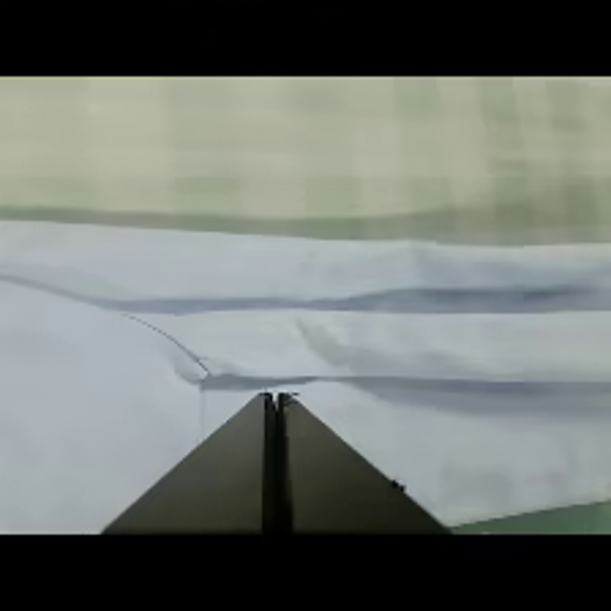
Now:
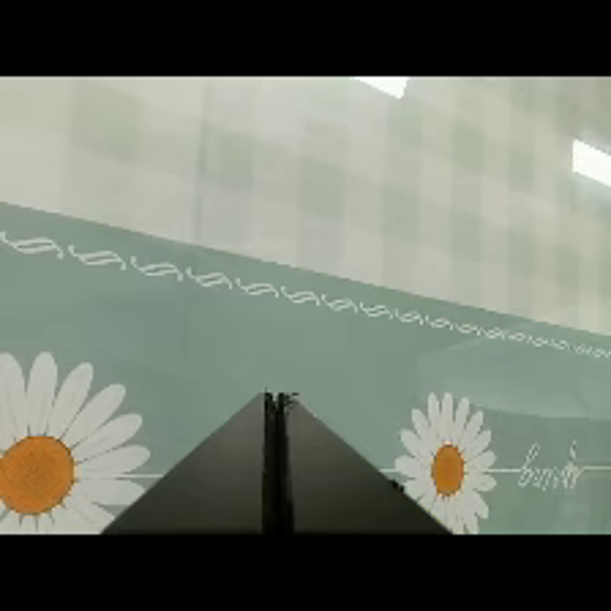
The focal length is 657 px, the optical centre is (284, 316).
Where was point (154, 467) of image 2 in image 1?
out of view
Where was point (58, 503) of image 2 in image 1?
out of view
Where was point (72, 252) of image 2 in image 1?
out of view
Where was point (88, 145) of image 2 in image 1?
out of view
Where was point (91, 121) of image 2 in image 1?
out of view
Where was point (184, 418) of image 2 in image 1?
out of view
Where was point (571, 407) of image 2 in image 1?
out of view
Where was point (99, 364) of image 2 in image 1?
out of view
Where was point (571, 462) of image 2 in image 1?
out of view
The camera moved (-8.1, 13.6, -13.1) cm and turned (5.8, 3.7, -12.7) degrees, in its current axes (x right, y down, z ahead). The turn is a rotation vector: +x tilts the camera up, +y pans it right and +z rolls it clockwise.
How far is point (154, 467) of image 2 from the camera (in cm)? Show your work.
Match in image 1: out of view, so can't triangulate
Depth by eye ~ 35.7 cm
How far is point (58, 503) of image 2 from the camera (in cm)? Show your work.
Match in image 1: out of view, so can't triangulate
Depth by eye ~ 32.5 cm
